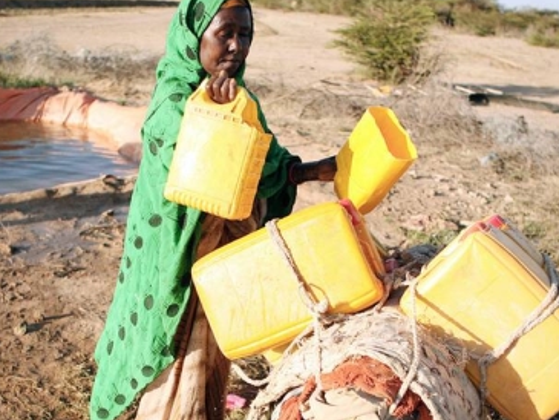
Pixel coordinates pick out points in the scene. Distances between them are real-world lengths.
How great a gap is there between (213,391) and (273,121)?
22.0 ft

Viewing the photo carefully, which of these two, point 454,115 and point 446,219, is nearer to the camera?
point 446,219

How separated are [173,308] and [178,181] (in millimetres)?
445

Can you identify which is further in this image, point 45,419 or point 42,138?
point 42,138

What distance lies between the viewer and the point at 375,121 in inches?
70.0

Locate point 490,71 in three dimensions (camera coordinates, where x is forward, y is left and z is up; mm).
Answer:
(15413, -4785, 3141)

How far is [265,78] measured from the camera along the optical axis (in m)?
11.3

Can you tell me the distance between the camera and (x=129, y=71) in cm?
1177

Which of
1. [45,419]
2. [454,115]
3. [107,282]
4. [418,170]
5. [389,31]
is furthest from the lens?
[389,31]

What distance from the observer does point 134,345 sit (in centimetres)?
195

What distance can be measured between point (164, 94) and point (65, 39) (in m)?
17.4

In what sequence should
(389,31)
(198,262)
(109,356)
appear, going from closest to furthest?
(198,262) → (109,356) → (389,31)

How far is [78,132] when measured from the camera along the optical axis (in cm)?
904

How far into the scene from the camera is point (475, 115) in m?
7.78

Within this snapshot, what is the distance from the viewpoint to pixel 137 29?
2155 cm

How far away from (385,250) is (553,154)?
4874mm

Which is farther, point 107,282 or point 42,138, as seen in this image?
point 42,138

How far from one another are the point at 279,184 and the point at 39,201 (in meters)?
3.83

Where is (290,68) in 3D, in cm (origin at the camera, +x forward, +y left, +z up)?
(1372, -22, 287)

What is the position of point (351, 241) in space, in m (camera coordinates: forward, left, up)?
(1.56, -0.16, -0.07)

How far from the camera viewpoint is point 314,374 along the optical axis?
1.42 meters

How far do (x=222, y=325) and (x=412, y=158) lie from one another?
646 millimetres

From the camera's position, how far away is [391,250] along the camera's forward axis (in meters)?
2.28
